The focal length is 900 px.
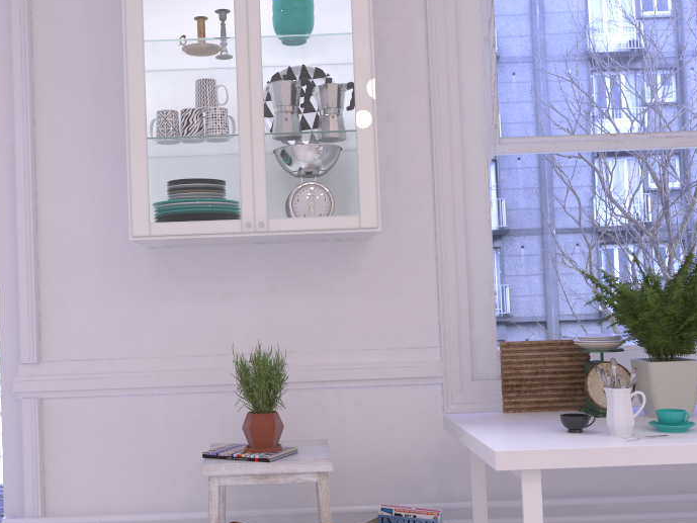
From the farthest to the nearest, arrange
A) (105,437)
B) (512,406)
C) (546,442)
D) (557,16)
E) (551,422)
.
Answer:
(557,16) > (105,437) > (512,406) > (551,422) > (546,442)

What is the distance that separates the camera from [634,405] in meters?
3.36

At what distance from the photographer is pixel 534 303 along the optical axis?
6.76 m

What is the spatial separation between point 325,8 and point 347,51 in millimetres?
158

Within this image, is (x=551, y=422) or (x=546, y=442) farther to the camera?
(x=551, y=422)

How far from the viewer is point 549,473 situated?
3343mm

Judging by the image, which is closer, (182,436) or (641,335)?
(641,335)

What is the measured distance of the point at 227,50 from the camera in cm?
292

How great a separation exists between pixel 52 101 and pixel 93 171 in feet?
1.00

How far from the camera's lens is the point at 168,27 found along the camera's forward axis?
2.91 m

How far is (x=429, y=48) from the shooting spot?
3.36 meters

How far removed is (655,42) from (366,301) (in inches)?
60.1

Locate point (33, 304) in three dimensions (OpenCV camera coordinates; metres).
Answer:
(-1.14, 0.16, 3.18)

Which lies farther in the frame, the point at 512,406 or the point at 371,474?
the point at 371,474

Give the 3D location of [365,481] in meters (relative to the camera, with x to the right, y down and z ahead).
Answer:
(0.06, 0.80, 3.29)

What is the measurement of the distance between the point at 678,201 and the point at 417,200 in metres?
4.16

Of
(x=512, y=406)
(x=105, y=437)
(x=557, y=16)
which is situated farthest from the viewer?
(x=557, y=16)

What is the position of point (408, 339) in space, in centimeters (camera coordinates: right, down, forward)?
(22, 29, 333)

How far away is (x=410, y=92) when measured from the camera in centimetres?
336

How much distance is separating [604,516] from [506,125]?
4.90 feet

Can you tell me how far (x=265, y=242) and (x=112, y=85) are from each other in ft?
2.68

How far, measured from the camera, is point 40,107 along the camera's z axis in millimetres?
3259

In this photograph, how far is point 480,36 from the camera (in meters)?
3.43
